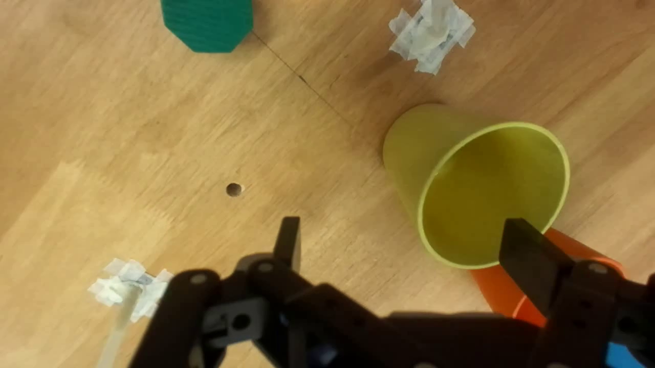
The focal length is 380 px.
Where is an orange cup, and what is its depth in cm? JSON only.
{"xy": [508, 300], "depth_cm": 21.9}
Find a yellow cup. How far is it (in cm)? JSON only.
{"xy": [476, 166], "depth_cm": 23.0}
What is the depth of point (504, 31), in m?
0.229
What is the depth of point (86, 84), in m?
0.197
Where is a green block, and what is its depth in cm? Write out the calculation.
Location: (210, 23)
Endpoints: (166, 26), (252, 26)
Size in pixels = 252 - 166 = 86 px
Actual size ~ 3.6 cm
Depth = focal length * actual size / size in pixels = 380 * 3.6 / 86 = 15.9 cm
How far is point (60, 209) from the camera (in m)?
0.222
